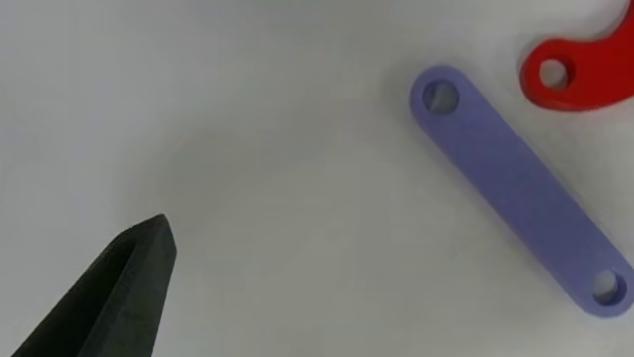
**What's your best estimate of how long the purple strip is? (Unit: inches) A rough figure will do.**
3 inches

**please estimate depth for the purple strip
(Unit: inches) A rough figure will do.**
7 inches

